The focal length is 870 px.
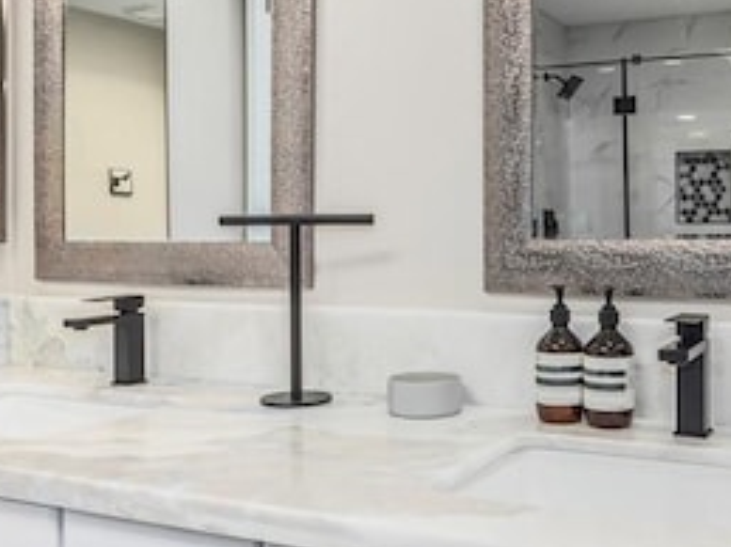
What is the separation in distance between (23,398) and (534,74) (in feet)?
3.74

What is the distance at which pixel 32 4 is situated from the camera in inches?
79.2

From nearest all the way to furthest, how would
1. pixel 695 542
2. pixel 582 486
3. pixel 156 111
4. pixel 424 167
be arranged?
pixel 695 542, pixel 582 486, pixel 424 167, pixel 156 111

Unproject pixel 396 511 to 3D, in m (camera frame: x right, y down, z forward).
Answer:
(0.04, 0.24, 0.92)

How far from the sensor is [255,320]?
1730mm

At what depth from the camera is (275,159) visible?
1.69 m

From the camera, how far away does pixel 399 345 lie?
1.56 meters

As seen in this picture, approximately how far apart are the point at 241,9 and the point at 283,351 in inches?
26.0

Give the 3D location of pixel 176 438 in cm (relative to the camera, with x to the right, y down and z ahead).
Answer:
(-26, 23, 131)

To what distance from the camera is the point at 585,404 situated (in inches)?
51.3

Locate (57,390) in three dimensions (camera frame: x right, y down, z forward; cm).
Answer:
(-57, 22, 178)

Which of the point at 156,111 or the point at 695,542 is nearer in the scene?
the point at 695,542

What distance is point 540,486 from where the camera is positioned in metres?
1.21

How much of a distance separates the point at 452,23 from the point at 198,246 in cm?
69

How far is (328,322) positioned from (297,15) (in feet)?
1.89

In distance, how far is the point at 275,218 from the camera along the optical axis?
152cm

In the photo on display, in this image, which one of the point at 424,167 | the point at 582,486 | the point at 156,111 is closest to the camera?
the point at 582,486

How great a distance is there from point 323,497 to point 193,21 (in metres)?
1.13

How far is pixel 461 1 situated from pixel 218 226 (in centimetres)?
66

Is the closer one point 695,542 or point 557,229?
point 695,542

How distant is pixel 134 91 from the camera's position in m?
1.88

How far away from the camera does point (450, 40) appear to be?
150 cm
